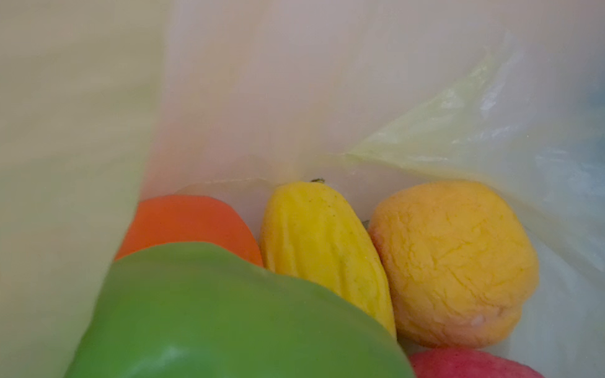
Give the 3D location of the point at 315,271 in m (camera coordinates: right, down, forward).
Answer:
(0.003, 0.030, 0.176)

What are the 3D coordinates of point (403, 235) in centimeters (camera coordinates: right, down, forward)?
(4.0, 1.7, 19.3)

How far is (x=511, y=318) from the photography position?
0.664 feet

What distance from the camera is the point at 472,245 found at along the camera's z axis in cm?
19.1

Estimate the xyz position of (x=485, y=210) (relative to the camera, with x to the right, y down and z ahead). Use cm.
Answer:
(7.4, 0.7, 19.7)

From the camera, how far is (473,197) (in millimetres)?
200

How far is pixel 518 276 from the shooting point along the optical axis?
0.20 m

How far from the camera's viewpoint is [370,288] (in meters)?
0.18

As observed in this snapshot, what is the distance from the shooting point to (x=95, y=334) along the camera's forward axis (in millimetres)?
74

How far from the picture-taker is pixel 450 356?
0.18 m

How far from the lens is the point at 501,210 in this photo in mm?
201

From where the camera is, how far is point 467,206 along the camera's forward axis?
19.7 centimetres
